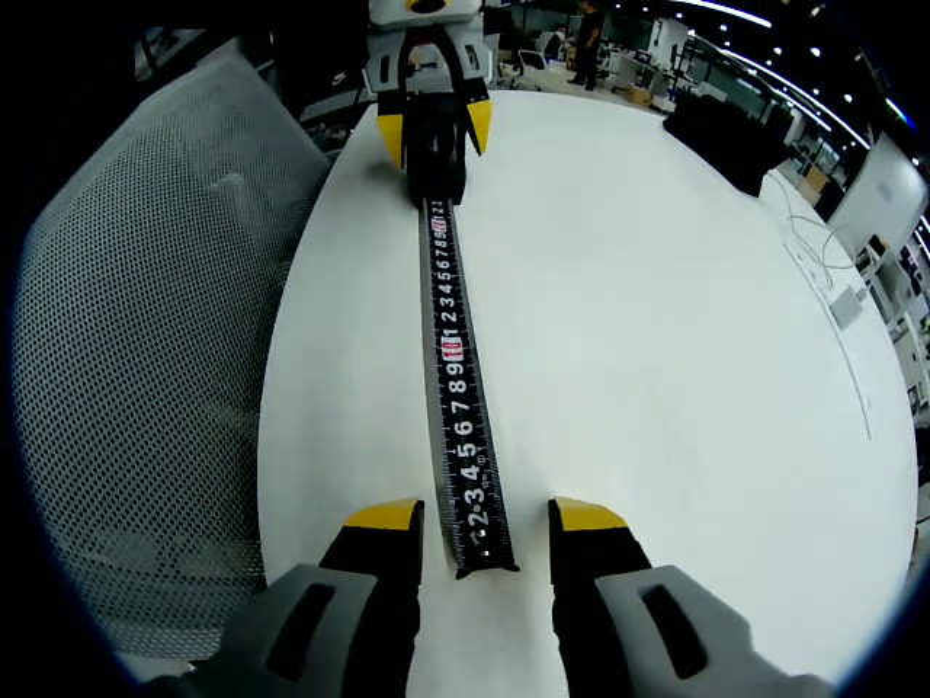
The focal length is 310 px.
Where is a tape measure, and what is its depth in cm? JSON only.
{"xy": [462, 444], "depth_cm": 13.5}
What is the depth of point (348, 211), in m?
0.225
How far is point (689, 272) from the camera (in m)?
0.205
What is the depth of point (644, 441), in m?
0.144
